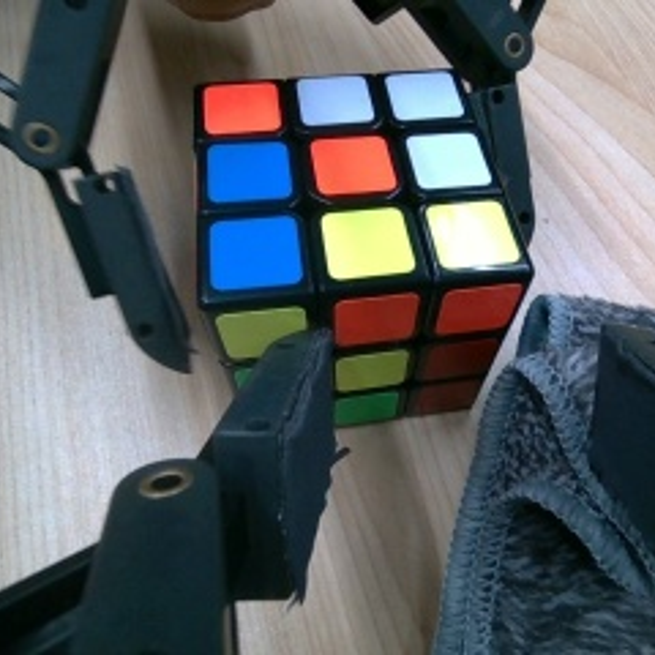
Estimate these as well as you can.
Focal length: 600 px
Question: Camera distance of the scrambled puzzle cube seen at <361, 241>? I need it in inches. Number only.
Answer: 3.4

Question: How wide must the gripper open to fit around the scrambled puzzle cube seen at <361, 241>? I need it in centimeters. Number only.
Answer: 4.7

